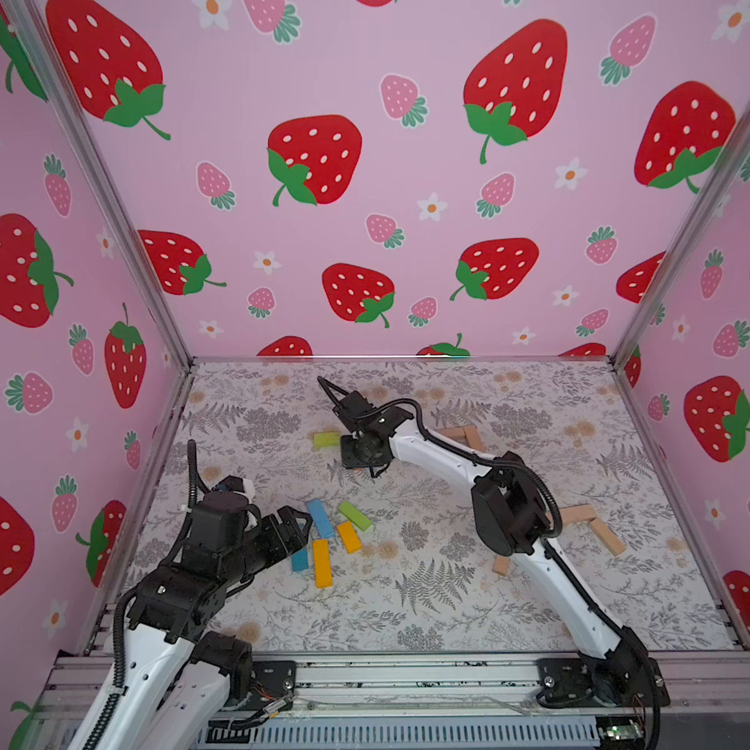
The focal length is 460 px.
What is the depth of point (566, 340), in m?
1.240
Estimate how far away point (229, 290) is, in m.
1.100
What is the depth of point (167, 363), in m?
1.193
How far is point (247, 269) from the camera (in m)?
1.061
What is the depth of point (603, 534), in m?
0.916
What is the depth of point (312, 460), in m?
1.035
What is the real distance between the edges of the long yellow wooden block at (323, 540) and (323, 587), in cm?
8.7
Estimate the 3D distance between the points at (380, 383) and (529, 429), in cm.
38.4
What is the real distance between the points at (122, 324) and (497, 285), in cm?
85.6
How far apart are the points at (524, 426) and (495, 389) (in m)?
0.130
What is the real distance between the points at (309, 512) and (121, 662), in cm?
50.0
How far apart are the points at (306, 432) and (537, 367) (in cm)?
63.1
